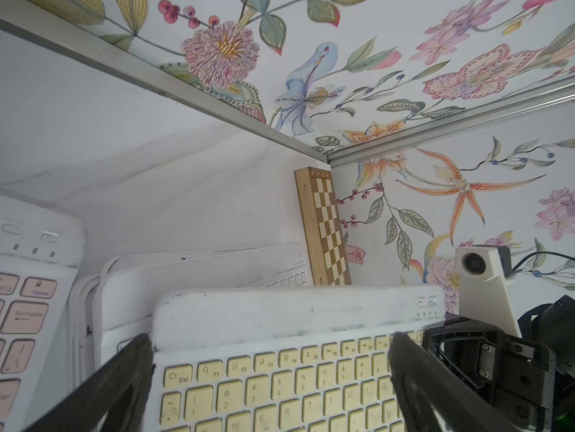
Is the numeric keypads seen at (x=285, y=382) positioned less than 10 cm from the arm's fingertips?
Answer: yes
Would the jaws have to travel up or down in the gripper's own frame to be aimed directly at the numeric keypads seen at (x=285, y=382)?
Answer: down
